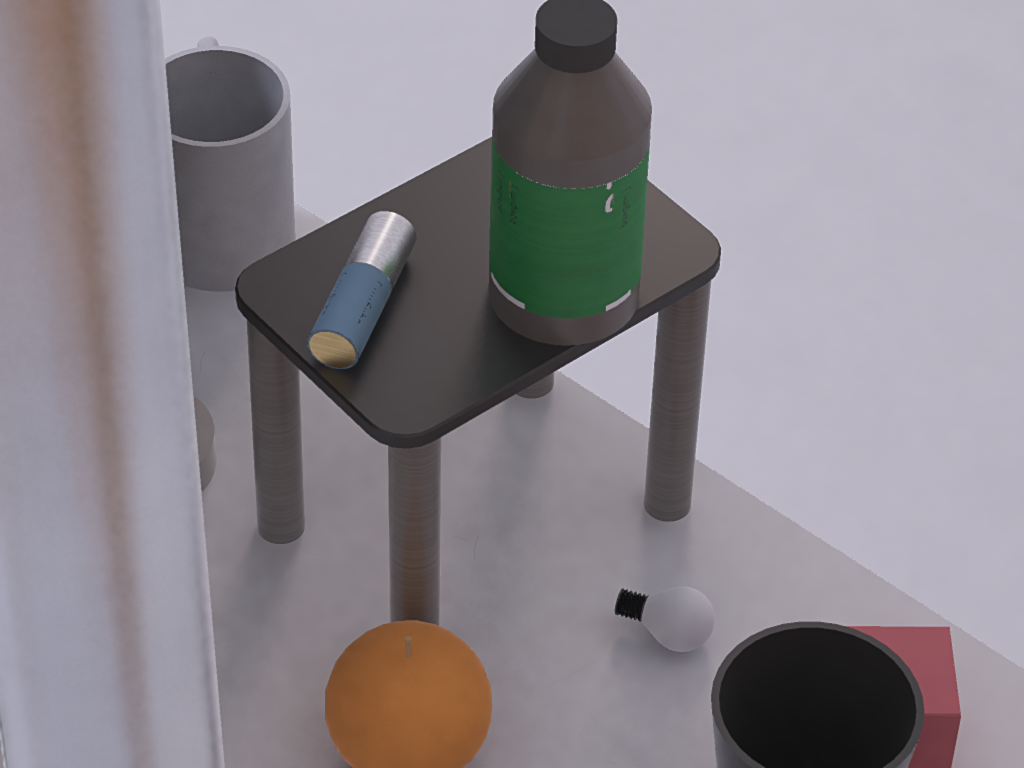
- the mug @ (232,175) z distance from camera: 5 ft.
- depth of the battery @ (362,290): 4 ft.
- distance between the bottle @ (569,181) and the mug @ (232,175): 1 ft.
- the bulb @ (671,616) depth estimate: 4 ft.
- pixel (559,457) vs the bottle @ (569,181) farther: Pixel (559,457).
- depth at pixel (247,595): 5 ft.
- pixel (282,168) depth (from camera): 5 ft.
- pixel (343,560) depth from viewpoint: 5 ft.
